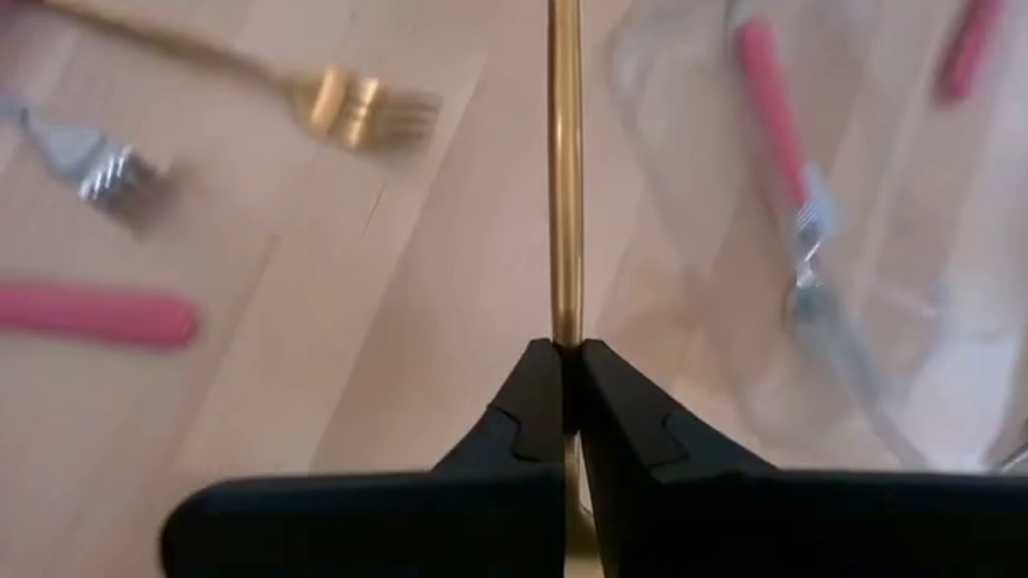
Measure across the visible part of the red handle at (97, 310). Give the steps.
True size ≈ 1.8 cm
Opposite edges: (95, 337), (100, 289)
Apparent size = √((100 - 95)² + (337 - 289)²) = 48 px
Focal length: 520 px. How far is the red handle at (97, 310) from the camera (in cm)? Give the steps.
Depth = focal length × true size / apparent size = 520 × 1.8 / 48 = 19.5 cm
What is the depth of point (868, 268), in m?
0.281
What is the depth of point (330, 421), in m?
0.211
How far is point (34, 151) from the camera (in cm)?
19.0
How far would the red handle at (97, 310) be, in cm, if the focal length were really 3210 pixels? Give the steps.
Depth = focal length × true size / apparent size = 3210 × 1.8 / 48 = 120.4 cm
